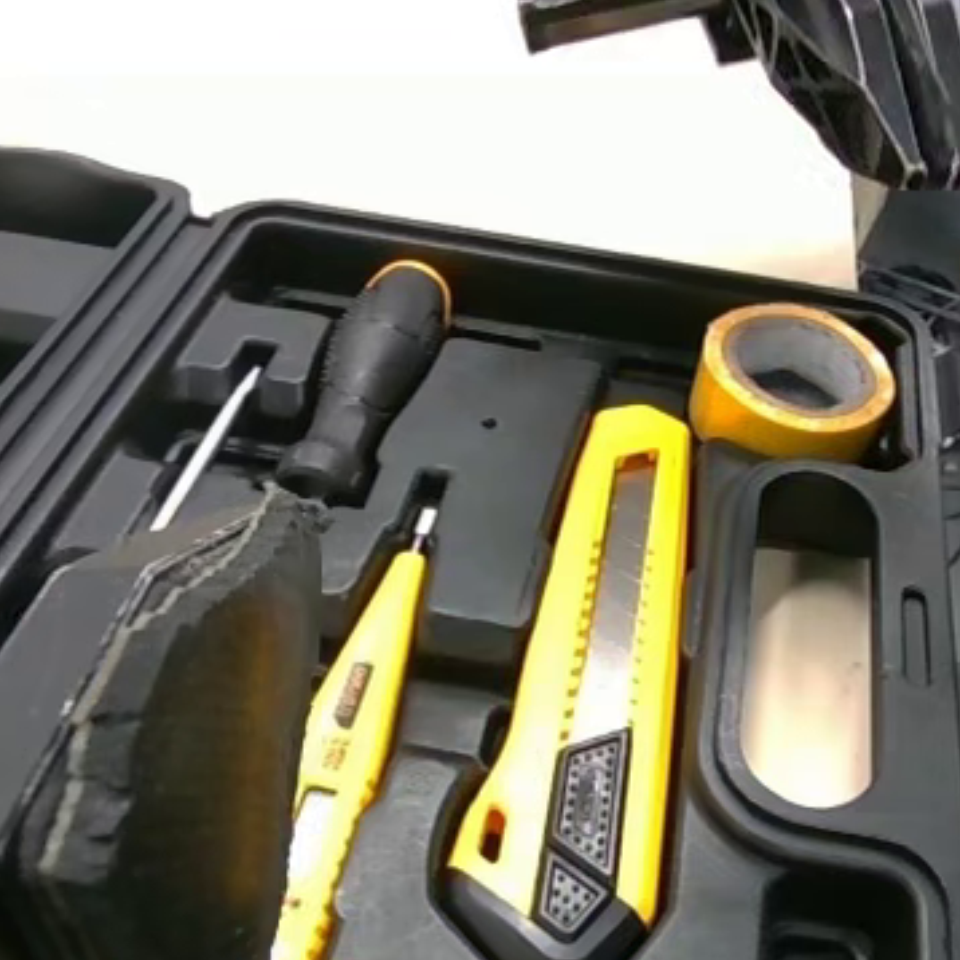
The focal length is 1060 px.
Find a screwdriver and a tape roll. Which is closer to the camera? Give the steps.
Screwdriver: pixel (349, 725), depth ≈ 19.2 cm
Tape roll: pixel (792, 384), depth ≈ 25.4 cm
Comparison: 19.2 < 25.4
Closer to the camera: screwdriver
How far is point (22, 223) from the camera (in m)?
0.284
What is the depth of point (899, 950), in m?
0.173
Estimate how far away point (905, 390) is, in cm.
25.4
